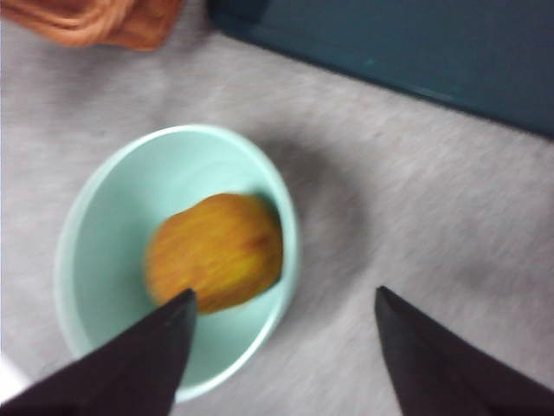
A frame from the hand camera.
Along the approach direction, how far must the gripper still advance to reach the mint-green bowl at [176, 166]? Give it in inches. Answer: About 4.0 inches along the axis.
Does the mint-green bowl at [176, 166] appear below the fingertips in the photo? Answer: No.
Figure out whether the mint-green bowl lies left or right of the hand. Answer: Easy: left.
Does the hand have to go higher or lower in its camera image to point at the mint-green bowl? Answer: Up, as the camera sees it.
